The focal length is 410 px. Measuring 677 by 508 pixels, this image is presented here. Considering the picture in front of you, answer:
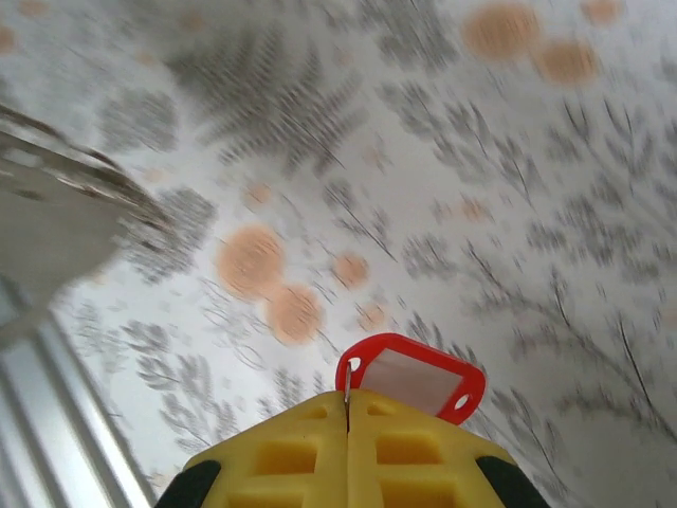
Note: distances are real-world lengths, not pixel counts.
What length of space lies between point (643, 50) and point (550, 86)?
4.9cm

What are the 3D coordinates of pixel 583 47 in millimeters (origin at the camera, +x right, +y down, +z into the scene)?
(131, -112, 221)

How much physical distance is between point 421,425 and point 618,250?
167mm

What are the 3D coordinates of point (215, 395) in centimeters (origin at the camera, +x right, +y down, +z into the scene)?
(-6.6, 7.4, 21.5)

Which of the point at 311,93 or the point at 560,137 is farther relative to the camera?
the point at 311,93

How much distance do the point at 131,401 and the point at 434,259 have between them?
0.594ft

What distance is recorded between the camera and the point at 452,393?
109mm

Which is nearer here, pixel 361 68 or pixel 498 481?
pixel 498 481

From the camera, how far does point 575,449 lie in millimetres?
172

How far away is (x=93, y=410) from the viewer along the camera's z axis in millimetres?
229

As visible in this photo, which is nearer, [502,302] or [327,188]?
[502,302]

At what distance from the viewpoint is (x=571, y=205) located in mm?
200

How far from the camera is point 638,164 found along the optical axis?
0.650ft

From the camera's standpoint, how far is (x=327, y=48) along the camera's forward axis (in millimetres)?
261

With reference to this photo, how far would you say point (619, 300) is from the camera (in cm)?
18.4

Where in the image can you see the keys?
(416,378)

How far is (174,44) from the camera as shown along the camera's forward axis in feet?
0.967

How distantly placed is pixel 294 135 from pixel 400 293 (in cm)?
11.5
